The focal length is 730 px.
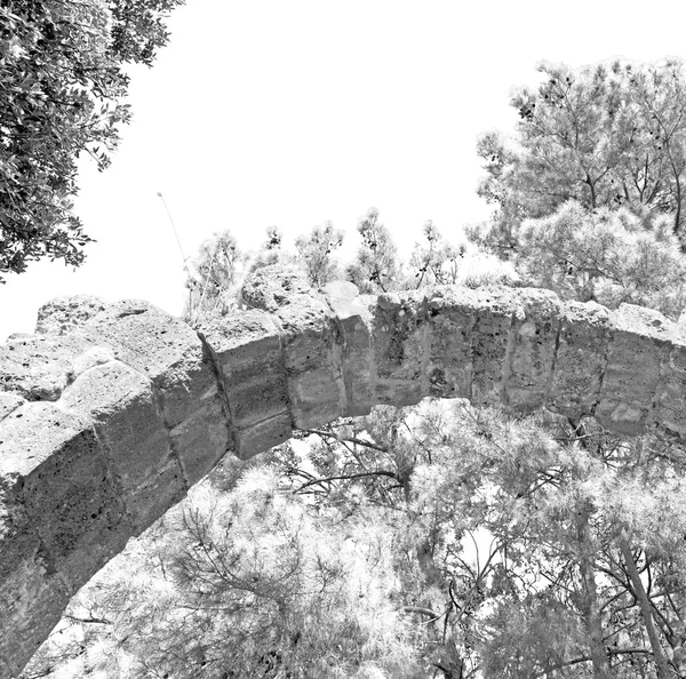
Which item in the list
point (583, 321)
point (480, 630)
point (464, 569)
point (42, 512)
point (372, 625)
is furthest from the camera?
point (464, 569)

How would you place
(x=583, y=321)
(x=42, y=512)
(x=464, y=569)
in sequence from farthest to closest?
(x=464, y=569), (x=583, y=321), (x=42, y=512)

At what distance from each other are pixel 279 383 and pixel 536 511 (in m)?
2.80

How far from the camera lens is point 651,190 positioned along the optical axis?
8664mm

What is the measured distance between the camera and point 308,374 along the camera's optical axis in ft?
11.8

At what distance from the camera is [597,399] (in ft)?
12.9

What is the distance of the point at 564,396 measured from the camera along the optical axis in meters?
3.96

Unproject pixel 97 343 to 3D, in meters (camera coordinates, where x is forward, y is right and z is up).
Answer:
(3.27, -1.10, -0.02)

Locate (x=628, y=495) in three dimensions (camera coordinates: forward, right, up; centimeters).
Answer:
(495, 194, -106)

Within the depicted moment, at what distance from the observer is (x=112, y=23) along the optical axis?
17.7ft

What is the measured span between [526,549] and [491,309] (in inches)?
120

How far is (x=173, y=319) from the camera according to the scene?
3.43 m

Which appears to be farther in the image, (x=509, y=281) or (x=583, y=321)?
(x=509, y=281)

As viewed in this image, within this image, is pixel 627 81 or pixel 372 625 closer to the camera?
pixel 372 625

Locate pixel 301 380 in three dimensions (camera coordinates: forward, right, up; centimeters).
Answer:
(361, -21, -20)

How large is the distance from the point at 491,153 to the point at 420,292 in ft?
23.0

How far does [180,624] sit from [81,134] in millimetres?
3240

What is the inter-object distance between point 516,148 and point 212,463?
7.29 m

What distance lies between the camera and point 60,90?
471 cm

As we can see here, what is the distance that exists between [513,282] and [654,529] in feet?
11.9

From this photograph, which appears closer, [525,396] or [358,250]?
[525,396]

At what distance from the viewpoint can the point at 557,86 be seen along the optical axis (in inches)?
339

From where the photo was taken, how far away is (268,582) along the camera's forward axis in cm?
446
